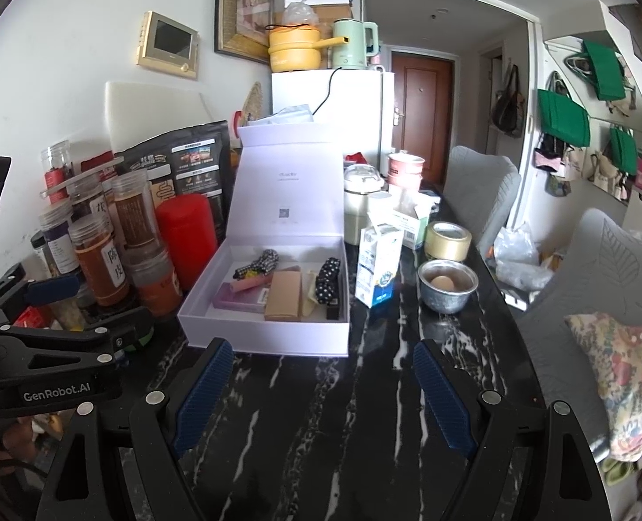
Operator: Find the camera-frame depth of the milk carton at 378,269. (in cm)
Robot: about 38 centimetres
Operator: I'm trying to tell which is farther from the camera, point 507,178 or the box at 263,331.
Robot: point 507,178
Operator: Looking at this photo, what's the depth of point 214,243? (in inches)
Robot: about 18 inches
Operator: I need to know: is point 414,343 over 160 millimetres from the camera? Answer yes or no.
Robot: yes
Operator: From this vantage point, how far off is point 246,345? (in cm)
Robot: about 33 centimetres
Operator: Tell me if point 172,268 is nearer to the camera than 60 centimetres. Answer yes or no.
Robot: yes
